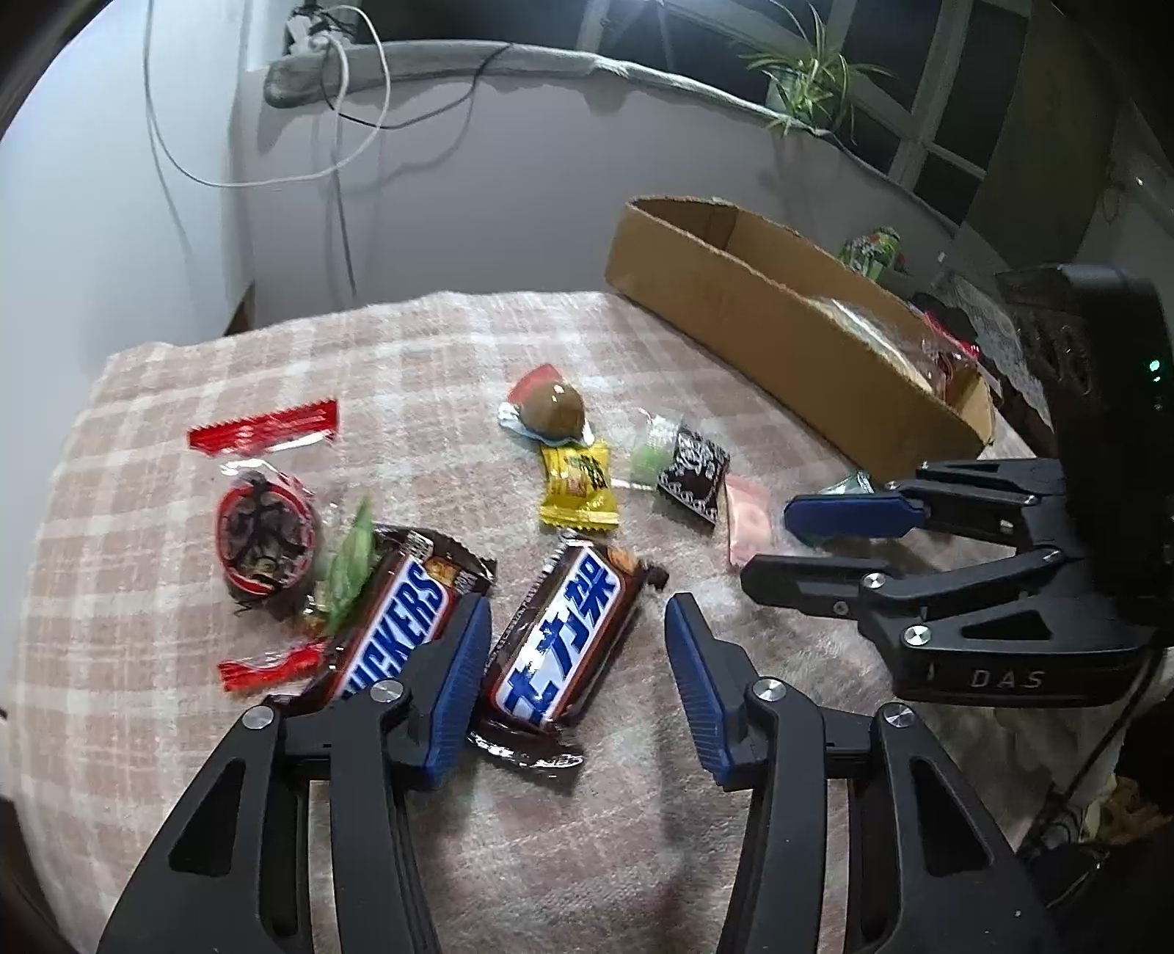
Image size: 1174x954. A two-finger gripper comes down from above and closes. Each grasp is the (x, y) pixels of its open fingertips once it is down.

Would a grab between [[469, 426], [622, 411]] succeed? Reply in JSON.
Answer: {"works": true}

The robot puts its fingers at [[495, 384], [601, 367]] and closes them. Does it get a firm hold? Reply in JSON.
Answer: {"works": false, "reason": "slips"}

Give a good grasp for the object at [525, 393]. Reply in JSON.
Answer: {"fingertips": [[491, 437], [609, 410]]}

